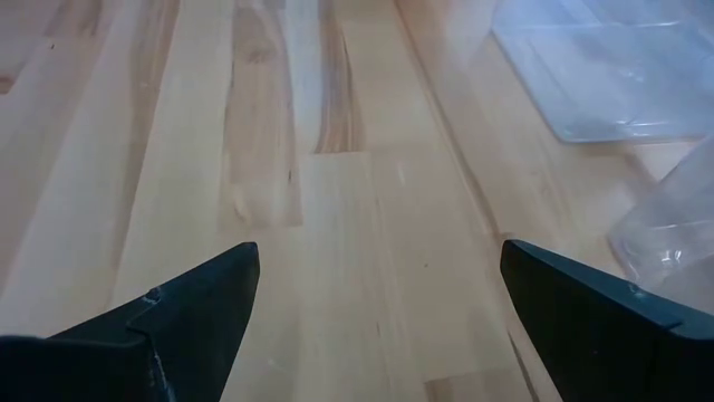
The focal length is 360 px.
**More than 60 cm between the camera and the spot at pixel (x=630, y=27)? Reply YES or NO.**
NO

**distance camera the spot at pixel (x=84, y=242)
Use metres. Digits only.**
0.173

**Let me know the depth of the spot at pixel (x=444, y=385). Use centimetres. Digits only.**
14.9

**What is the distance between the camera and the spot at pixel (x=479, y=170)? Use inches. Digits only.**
8.6

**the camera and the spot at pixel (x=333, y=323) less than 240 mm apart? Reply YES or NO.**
YES

